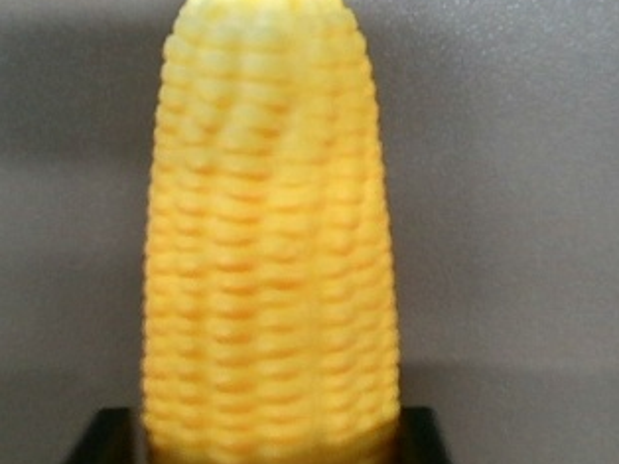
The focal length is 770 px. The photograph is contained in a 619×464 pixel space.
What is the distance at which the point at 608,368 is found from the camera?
0.167 meters

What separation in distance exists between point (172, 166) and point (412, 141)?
51mm

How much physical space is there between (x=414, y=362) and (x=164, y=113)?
0.077 meters

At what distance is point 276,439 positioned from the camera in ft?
0.437

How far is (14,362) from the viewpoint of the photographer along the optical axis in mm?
170

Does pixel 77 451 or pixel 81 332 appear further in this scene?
pixel 81 332

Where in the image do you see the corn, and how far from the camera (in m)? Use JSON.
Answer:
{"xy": [265, 299], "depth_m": 0.129}

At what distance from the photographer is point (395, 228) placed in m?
0.160

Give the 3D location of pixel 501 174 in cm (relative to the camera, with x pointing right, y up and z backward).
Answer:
(4.0, 1.2, -15.6)

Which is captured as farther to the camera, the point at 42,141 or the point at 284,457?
the point at 42,141

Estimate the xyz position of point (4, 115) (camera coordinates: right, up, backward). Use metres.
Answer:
(-0.063, 0.024, -0.155)

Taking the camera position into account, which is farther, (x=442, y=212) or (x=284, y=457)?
(x=442, y=212)

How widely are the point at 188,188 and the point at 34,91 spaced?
4.8cm

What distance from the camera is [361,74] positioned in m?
0.134

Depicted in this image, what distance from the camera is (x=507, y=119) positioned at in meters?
0.153

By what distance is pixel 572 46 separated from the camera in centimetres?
14.9

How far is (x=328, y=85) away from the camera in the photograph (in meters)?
0.128

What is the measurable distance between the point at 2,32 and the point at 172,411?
3.22 inches
